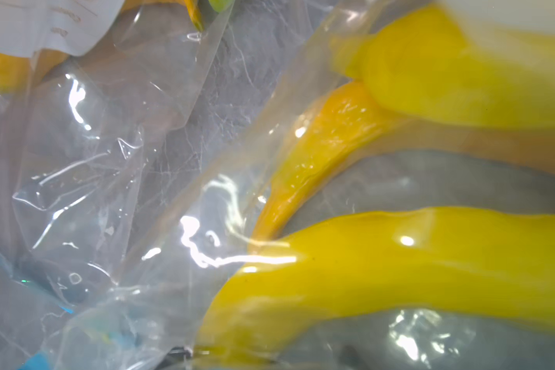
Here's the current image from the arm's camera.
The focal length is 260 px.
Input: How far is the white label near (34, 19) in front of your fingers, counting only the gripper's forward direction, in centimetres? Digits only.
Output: 11.7
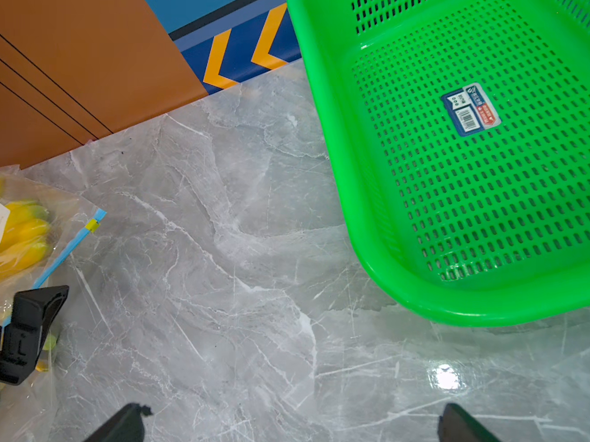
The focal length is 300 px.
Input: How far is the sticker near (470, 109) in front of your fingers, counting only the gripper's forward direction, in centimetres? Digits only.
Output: 25.1
